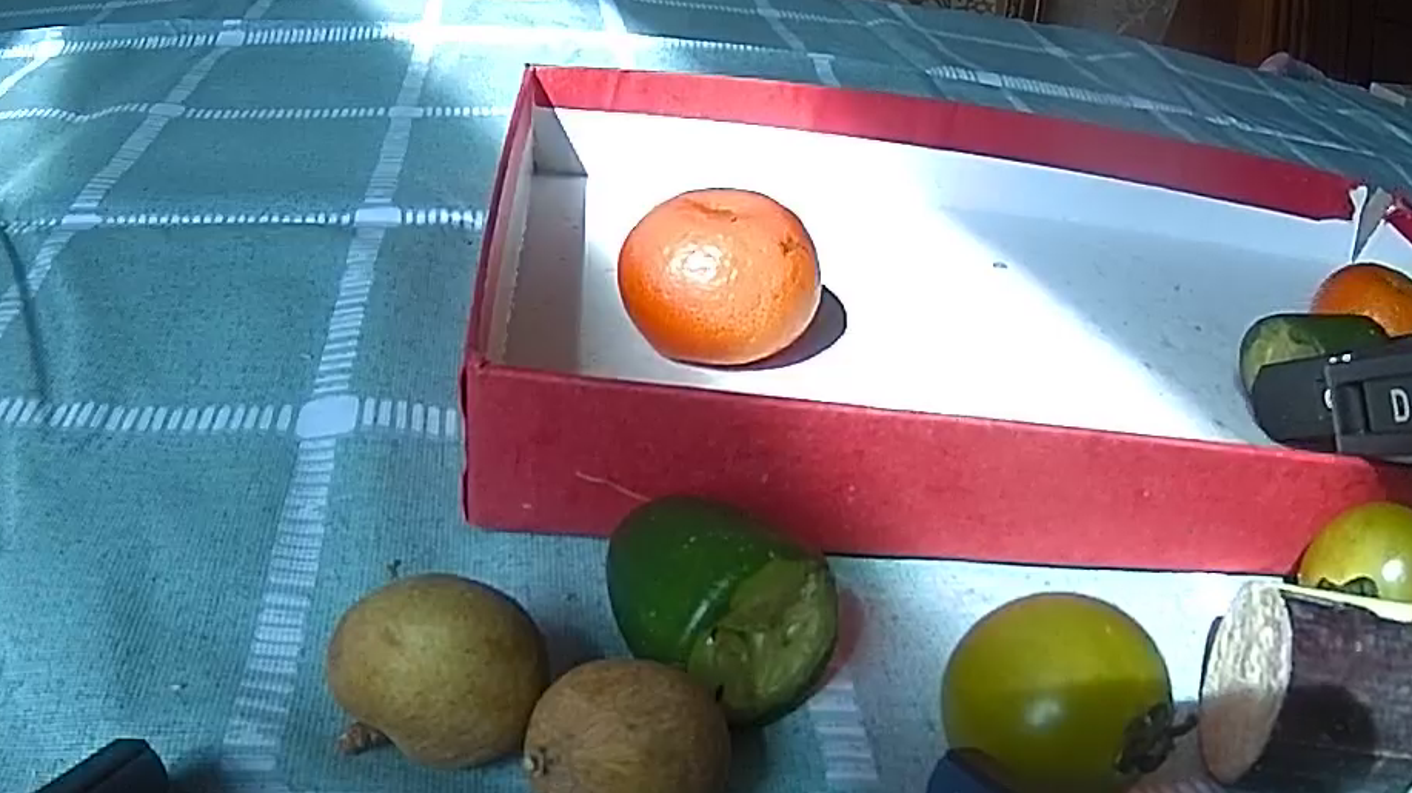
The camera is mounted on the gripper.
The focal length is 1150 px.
**Panning which way, left or right, would be a mistake if you want the red box near (x=927, y=438) centred in the shot?**
Left

**Assuming identical actual sizes, which would cover more pixels: the round orange near (x=721, y=270) or the cut green fruit near (x=721, y=596)?**
The cut green fruit

**Would a line sliding down from the top of the photo reach the round orange near (x=721, y=270) before the cut green fruit near (x=721, y=596)?**
Yes

